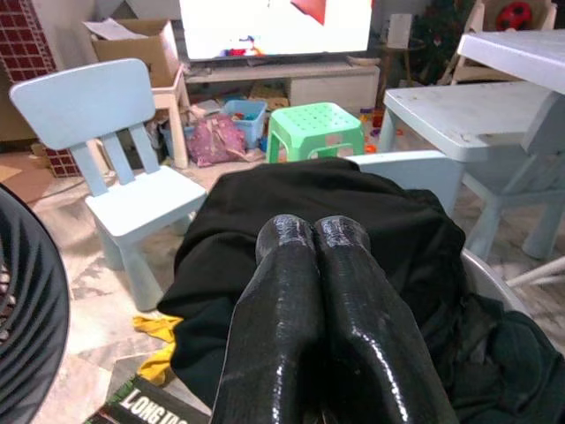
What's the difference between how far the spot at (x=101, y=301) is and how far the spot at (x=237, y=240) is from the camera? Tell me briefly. Around 73.0 cm, I think.
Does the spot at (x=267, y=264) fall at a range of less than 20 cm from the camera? yes
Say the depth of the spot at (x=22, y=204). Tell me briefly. Approximately 25.0 cm.
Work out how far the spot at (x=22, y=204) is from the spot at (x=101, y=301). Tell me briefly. 96.4 cm
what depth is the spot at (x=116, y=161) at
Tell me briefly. It's 109.0 cm away.
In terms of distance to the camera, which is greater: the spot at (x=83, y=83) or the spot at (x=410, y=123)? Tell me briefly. The spot at (x=410, y=123), I'd say.
